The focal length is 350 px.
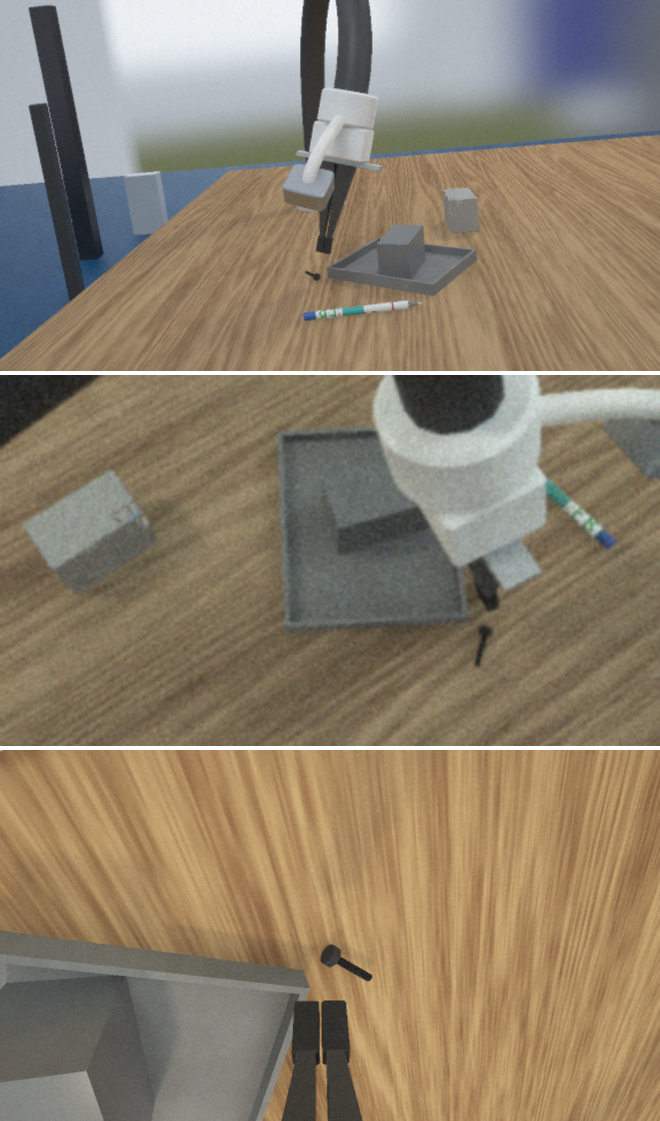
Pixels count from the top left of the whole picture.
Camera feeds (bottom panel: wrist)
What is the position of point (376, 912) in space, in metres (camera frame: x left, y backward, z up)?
(-0.021, -0.155, 0.010)

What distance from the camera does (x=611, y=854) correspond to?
17.5 cm

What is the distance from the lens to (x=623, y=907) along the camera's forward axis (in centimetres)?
19.7

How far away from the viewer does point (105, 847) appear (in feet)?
0.378

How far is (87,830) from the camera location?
0.112m

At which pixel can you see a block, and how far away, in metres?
(73,1052), 0.101 metres

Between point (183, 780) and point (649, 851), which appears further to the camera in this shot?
point (649, 851)

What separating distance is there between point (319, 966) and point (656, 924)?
0.691 ft

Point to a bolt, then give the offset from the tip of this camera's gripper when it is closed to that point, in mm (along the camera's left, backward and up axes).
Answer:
[333,958], offset (-5, -26, 16)

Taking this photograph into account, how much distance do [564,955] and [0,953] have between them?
0.258 m

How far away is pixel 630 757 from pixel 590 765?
21 millimetres

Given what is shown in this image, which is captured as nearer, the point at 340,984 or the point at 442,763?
the point at 442,763

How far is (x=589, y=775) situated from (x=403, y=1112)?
22.0cm

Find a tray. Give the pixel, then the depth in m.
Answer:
(183, 1023), 0.153 m

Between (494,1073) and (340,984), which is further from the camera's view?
(494,1073)

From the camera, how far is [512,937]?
0.606ft

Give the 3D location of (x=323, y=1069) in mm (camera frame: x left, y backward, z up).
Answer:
(4, -196, -76)

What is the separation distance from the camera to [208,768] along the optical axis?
11.2 cm

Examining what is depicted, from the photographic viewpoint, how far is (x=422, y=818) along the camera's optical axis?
0.139 m

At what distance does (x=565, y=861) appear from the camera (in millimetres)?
169
